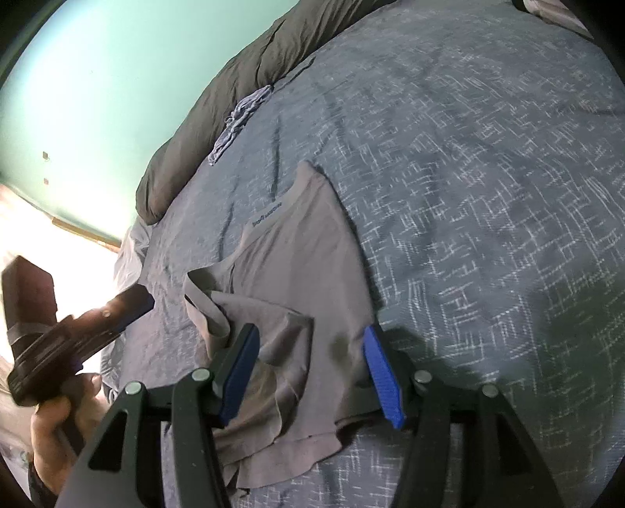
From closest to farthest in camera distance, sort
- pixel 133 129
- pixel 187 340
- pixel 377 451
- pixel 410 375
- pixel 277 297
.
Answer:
1. pixel 410 375
2. pixel 377 451
3. pixel 277 297
4. pixel 187 340
5. pixel 133 129

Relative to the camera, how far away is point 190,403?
6.2 centimetres

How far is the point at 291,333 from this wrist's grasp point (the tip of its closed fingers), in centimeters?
4.6

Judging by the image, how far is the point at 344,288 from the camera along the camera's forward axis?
163 mm

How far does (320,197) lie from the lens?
0.698 feet

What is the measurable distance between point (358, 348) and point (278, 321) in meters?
0.077

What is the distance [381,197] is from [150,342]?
60.2cm

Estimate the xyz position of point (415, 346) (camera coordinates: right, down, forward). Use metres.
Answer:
(0.055, 0.041, 0.118)

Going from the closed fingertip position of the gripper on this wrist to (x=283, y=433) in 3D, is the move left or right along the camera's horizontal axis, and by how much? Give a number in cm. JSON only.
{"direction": "left", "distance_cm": 2.2}

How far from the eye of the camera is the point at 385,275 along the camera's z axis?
0.148 meters

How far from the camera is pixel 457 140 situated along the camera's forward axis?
0.445 ft

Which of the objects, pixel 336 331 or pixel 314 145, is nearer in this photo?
pixel 336 331

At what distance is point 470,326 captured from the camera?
10.1cm

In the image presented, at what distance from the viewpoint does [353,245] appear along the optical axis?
170 mm

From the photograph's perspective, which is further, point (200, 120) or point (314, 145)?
point (200, 120)

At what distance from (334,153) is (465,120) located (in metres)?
0.136

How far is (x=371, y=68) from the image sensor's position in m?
0.254

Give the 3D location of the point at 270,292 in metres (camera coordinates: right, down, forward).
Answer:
(-0.038, 0.020, 0.216)

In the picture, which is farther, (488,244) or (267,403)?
(267,403)

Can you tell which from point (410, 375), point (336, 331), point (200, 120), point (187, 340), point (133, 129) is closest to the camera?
point (410, 375)

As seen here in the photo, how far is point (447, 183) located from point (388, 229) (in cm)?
5.3

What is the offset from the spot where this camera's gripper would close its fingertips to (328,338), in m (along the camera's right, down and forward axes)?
(0.010, 0.009, 0.028)

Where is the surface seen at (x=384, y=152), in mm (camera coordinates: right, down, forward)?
(61, -101, 184)

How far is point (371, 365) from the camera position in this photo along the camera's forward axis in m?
0.104

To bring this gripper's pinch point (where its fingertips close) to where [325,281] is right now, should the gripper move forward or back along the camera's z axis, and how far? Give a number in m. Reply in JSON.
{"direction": "forward", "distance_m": 0.049}

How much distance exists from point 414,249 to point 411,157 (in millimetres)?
79

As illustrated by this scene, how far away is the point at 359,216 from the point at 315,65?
0.555 meters
